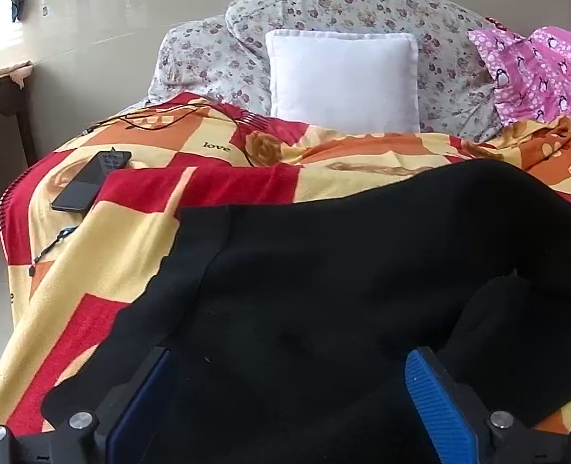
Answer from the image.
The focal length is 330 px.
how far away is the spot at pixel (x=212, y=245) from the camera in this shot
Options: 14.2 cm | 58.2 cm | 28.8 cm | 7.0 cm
28.8 cm

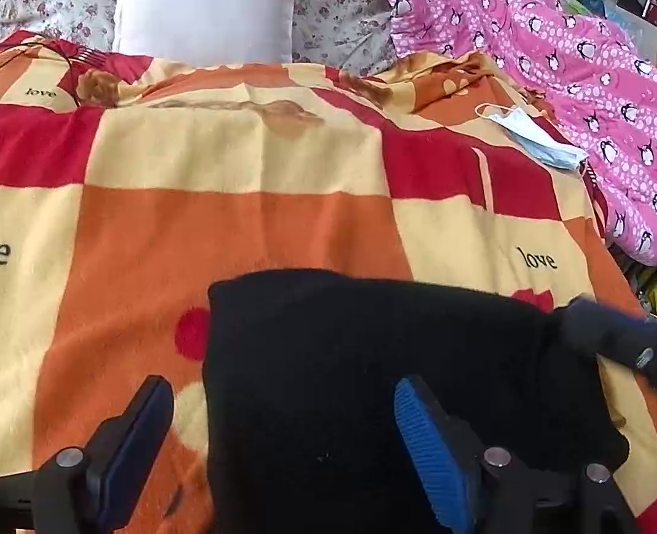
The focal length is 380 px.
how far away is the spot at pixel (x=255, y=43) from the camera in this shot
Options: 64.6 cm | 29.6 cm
64.6 cm

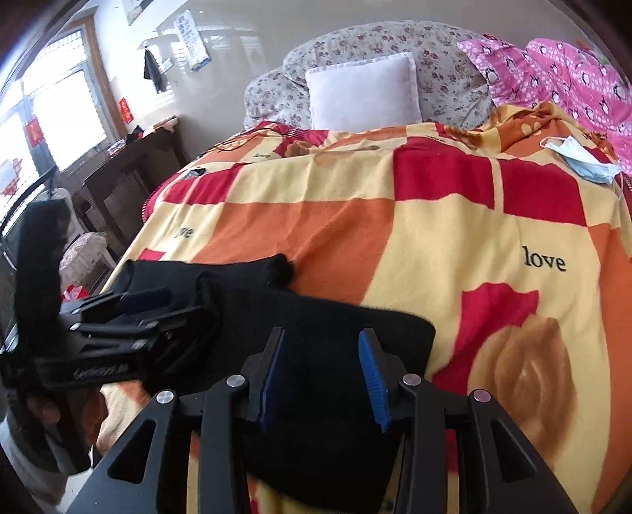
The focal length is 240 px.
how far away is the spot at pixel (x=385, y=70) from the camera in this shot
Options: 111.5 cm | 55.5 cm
55.5 cm

